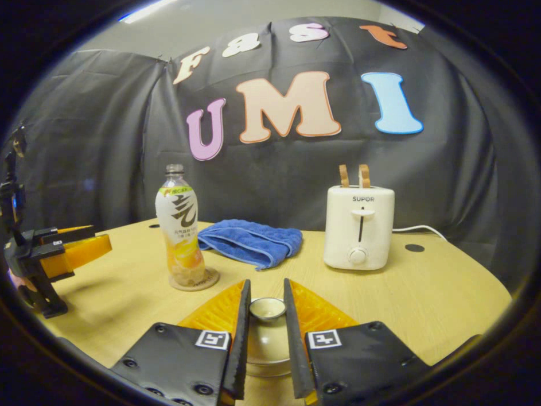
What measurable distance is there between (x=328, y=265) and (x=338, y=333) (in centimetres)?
32.6

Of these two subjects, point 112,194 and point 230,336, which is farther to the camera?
point 112,194

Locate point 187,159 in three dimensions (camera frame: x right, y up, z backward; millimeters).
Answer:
(-451, 271, -895)

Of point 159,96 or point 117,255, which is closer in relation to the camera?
point 117,255

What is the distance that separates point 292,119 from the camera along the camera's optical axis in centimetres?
62.3

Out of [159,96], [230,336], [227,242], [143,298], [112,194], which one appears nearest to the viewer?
[230,336]

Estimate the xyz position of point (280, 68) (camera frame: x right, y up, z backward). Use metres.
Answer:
(0.045, 0.654, -0.583)

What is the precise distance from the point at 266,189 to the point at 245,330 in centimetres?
67.2

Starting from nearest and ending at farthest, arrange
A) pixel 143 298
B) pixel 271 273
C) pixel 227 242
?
pixel 143 298 < pixel 271 273 < pixel 227 242

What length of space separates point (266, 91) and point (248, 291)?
0.783m

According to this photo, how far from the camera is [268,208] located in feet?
2.446

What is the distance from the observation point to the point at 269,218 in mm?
754

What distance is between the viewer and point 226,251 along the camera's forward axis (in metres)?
0.414

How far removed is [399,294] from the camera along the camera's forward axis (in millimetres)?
212

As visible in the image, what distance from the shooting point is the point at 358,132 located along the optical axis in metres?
0.551

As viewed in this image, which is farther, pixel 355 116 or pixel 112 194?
pixel 112 194

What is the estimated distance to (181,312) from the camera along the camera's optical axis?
0.197m

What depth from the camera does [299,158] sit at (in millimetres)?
653

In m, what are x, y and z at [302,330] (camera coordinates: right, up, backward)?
(0.017, -0.074, -0.071)

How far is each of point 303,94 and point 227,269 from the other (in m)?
0.705

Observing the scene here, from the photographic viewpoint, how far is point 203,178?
858mm

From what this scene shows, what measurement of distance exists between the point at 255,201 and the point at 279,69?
674 mm

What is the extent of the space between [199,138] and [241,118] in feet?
0.879
